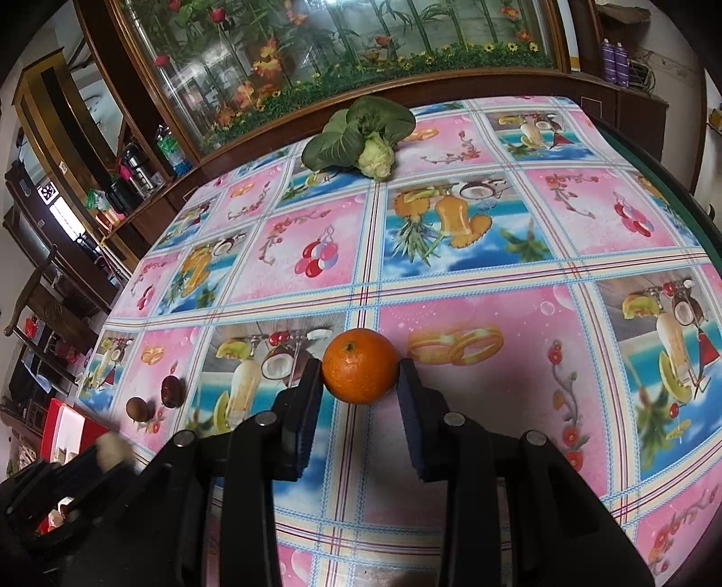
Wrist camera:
### How wide is the orange, for grasping purposes?
Around 3.1 cm

### Depth comparison between the brown round fruit located at x=171, y=388 and the leafy green vegetable located at x=362, y=135: which is farther?
The leafy green vegetable

